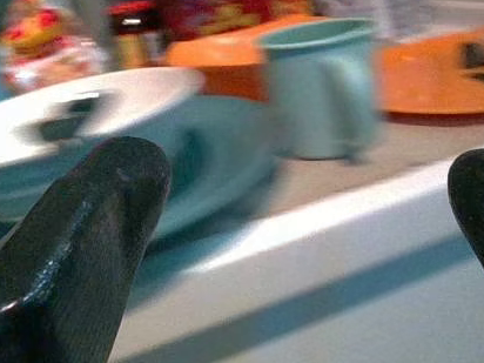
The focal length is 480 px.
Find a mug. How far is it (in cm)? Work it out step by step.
Position in the image: (322, 86)
Opposite edges: (267, 95), (377, 88)
Apparent size = √((377 − 267)² + (95 − 88)²) = 110 px
Real size ≈ 7.1 cm
Depth = focal length × real size ÷ apparent size = 480 × 7.1 ÷ 110 = 31.0 cm
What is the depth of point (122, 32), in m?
0.575
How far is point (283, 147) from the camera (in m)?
0.317
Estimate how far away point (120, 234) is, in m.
0.077
